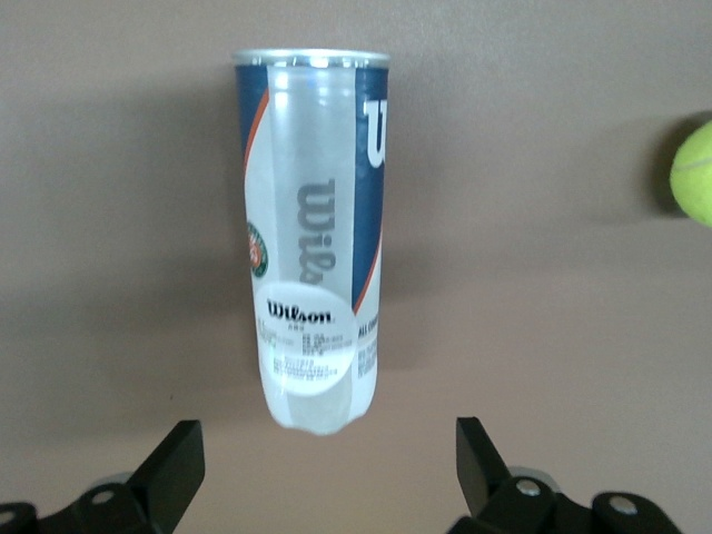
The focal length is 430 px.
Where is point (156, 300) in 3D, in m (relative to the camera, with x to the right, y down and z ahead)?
(-0.141, 0.022, 0.299)

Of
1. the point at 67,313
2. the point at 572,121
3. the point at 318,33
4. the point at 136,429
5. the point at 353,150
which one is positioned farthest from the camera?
the point at 136,429

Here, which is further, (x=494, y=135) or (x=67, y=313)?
(x=67, y=313)

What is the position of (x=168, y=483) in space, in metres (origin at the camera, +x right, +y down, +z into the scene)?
(-0.054, 0.061, 0.122)

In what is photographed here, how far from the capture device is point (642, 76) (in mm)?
248

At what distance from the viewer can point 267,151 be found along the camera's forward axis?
0.192 meters

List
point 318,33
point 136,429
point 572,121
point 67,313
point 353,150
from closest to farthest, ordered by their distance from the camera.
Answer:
point 353,150 < point 318,33 < point 572,121 < point 67,313 < point 136,429

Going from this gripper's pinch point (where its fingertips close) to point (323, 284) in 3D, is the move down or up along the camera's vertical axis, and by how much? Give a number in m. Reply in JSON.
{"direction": "up", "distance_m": 0.052}

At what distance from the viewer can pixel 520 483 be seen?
10.6cm

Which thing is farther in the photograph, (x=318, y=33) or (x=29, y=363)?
(x=29, y=363)

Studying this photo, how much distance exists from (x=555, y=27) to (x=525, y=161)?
0.244 ft

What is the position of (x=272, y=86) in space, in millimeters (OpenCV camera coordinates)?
(-36, -77, 180)

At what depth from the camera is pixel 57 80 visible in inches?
9.45

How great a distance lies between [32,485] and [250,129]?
0.380 meters

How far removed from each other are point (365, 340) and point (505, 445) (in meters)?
0.202

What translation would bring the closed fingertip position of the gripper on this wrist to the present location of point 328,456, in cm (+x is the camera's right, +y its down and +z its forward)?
(-1.4, 9.9, 20.0)

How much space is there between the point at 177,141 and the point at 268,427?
8.96 inches

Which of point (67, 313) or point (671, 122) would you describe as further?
point (67, 313)

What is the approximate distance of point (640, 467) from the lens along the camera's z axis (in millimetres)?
380

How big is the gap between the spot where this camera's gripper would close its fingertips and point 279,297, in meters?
0.079

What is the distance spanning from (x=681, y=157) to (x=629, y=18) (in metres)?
0.083

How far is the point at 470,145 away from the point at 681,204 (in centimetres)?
12.9

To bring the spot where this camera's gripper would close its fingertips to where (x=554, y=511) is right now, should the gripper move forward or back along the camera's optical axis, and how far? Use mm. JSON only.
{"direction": "back", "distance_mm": 66}

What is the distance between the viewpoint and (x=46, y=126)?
0.820 feet

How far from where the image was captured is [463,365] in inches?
12.94

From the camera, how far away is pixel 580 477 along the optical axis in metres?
0.383

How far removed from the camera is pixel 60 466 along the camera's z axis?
1.175 feet
